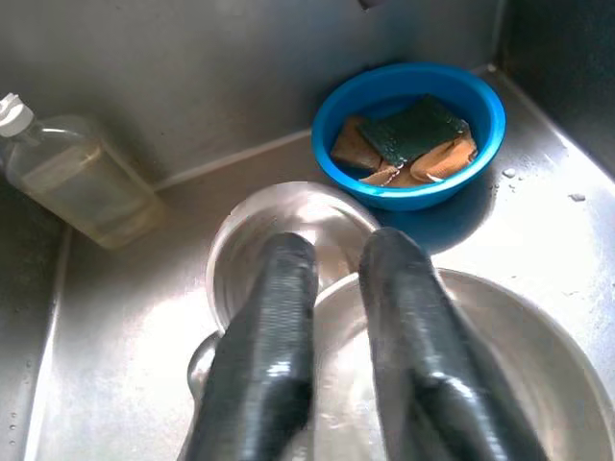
1. I need the actual distance from the larger steel bowl at (x=519, y=355) to the spot at pixel (x=206, y=266), not the on-screen one. I need it in metres. Leave out the unit.
0.26
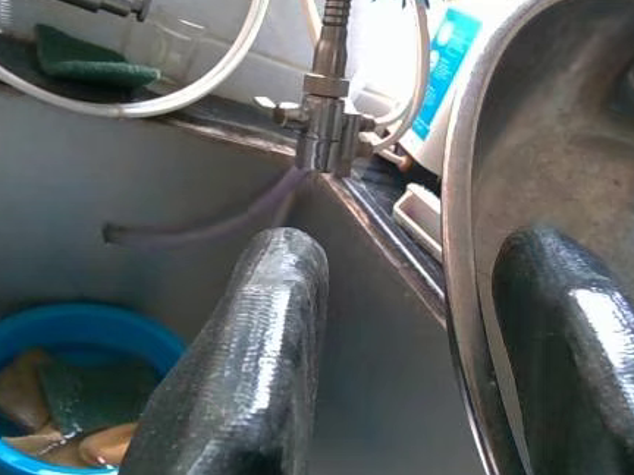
2. I need the actual distance from the blue bowl at (x=57, y=395) to the spot at pixel (x=226, y=203), not the on-screen one. I need it in metres. Leave out the unit.
0.19
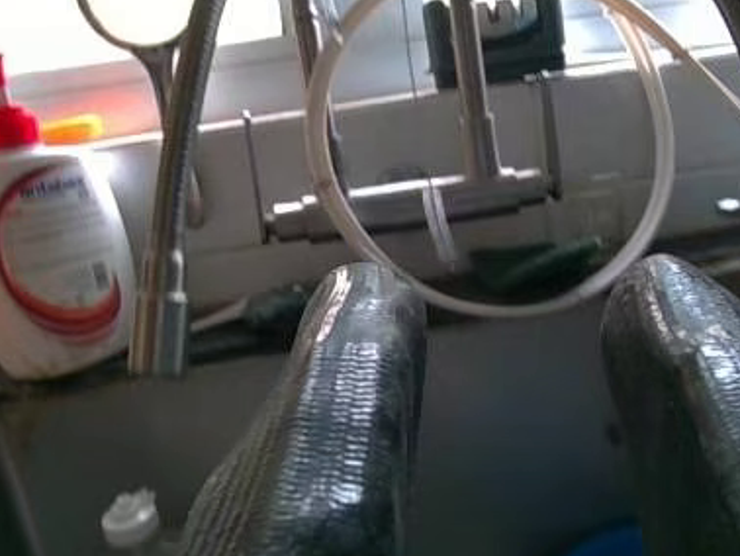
3. I need the actual distance from the chrome faucet at (x=482, y=124) to the white soap bottle at (x=34, y=263), not the on-screen one. I need it in metres. Leave out the unit.
0.28
